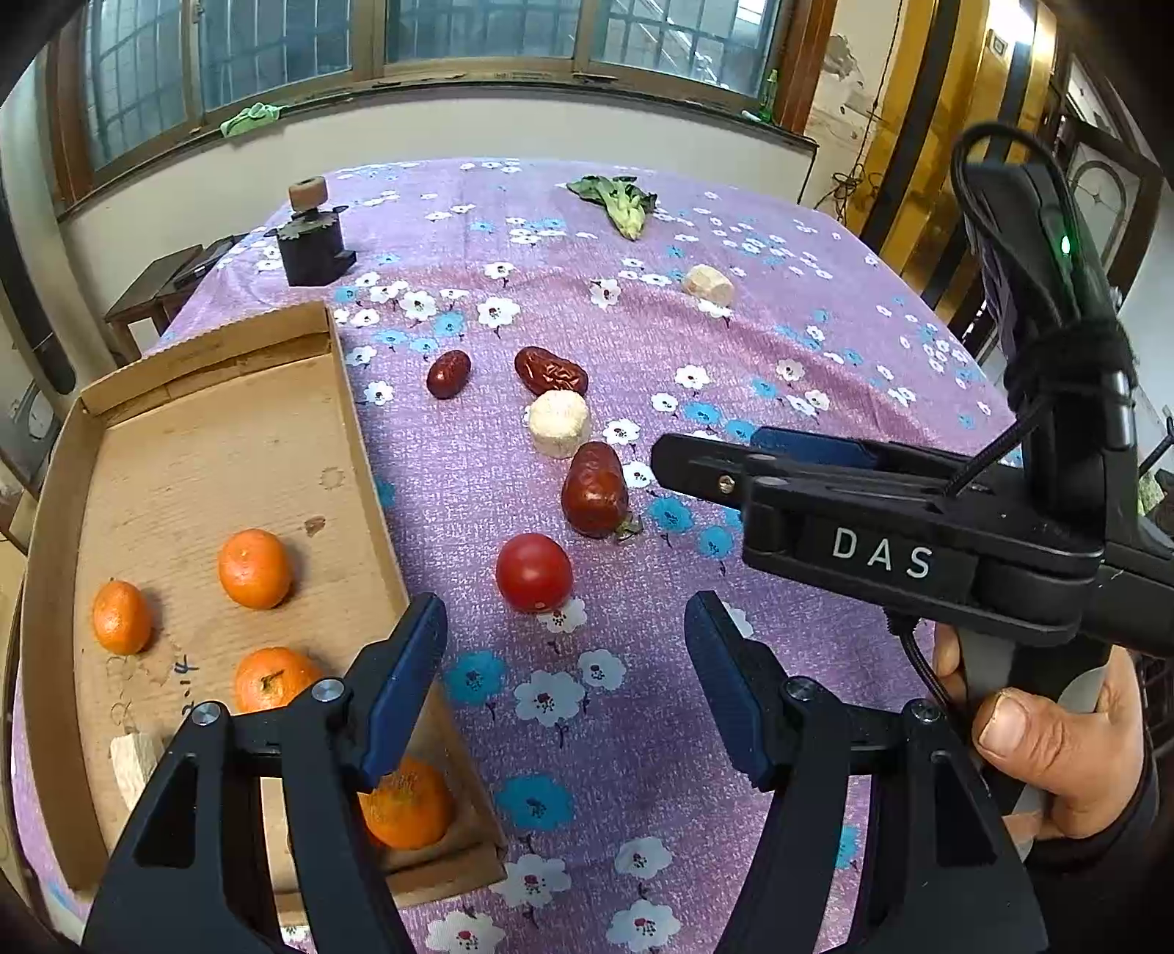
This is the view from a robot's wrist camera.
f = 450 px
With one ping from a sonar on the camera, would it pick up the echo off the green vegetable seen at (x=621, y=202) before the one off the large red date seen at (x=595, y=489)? no
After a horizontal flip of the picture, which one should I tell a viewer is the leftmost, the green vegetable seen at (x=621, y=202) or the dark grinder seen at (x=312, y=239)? the green vegetable
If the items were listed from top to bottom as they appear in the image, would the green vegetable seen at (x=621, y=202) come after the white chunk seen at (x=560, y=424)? no
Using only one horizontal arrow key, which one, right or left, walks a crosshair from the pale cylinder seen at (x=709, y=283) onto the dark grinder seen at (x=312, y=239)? left
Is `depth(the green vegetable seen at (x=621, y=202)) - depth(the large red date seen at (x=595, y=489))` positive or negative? positive
